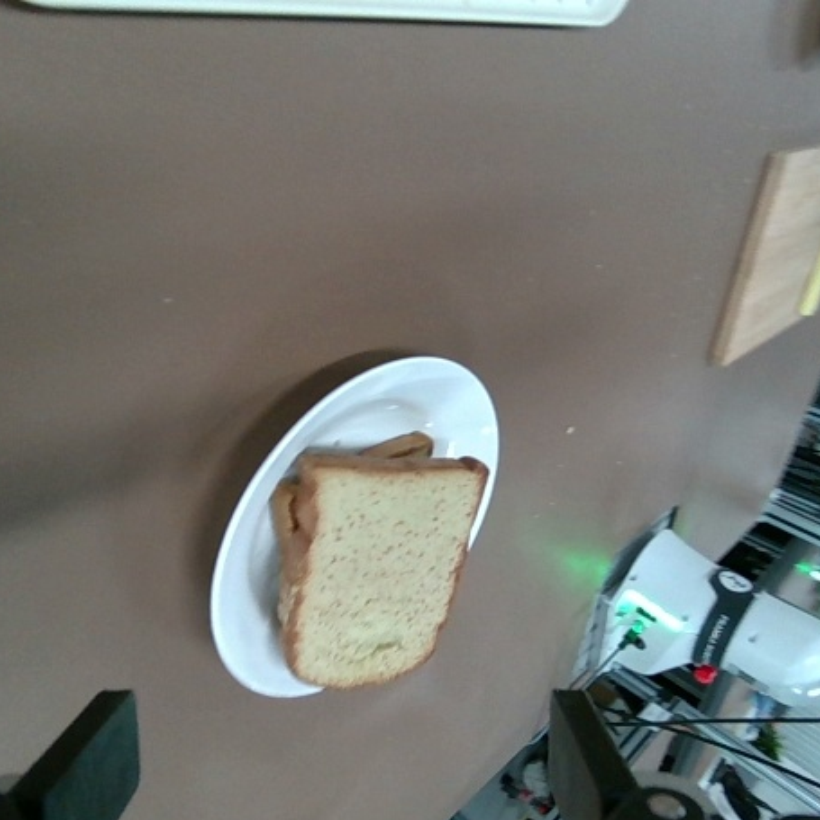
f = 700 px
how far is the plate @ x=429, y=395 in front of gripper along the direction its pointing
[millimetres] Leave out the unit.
256

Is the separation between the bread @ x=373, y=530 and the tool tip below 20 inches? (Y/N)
Y

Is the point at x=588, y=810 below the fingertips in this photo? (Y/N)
Y

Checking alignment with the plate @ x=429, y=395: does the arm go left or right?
right

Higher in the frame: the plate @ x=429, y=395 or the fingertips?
the plate @ x=429, y=395

